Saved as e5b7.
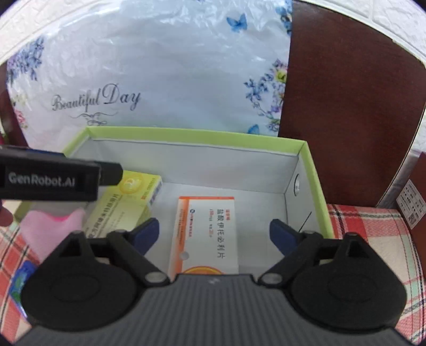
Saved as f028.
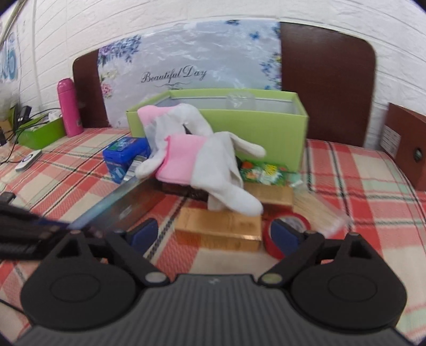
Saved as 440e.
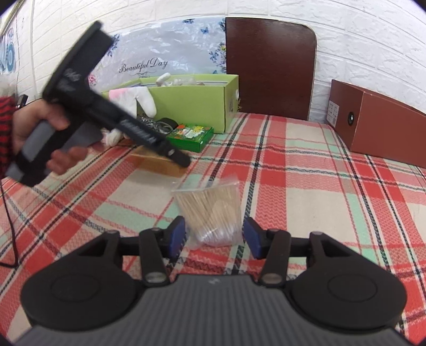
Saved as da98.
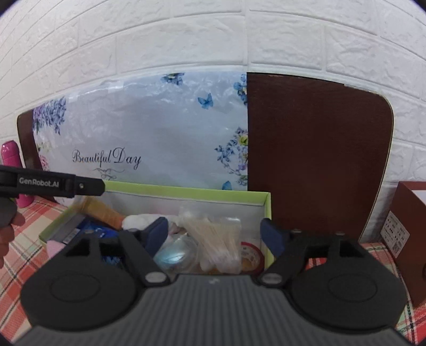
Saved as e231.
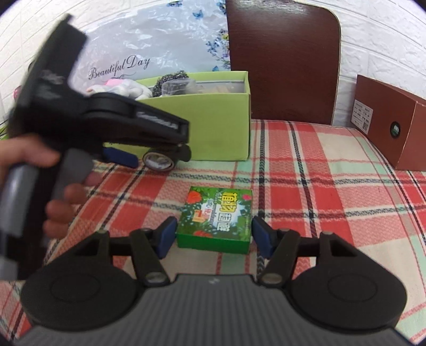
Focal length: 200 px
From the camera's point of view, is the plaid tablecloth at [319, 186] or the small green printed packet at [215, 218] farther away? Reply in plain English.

My answer is the plaid tablecloth.

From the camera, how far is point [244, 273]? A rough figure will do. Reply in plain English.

Point [244, 273] sits about 136 millimeters away.

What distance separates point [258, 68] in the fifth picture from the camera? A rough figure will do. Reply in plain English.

Estimated at 313 millimeters.

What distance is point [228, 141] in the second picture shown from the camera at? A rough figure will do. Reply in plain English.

211 millimeters from the camera.

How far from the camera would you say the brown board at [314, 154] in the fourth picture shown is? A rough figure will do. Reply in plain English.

About 225 millimeters.

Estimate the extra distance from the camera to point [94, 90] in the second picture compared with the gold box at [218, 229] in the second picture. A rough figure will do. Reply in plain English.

Estimated 314 millimeters.

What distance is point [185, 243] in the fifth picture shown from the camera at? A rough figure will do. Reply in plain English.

About 127 millimeters from the camera.

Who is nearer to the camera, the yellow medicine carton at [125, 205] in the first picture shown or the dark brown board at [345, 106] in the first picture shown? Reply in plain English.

The dark brown board, it seems.

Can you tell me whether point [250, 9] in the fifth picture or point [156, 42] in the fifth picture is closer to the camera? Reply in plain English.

point [250, 9] in the fifth picture

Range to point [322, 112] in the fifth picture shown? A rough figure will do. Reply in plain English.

Roughly 332 millimeters.

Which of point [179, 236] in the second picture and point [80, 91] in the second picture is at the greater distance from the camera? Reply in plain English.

That would be point [80, 91] in the second picture.

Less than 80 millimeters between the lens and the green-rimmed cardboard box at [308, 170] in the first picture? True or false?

false

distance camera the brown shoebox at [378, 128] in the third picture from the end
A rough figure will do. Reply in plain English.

245 millimeters from the camera.

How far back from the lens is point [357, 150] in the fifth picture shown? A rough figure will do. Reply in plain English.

I'd estimate 246 millimeters.

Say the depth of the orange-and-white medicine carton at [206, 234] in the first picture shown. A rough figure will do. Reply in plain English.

The camera is 192 millimeters from the orange-and-white medicine carton at [206, 234] in the first picture shown.

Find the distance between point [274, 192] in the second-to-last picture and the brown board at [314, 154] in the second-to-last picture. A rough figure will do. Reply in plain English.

Around 74 millimeters, point to point.

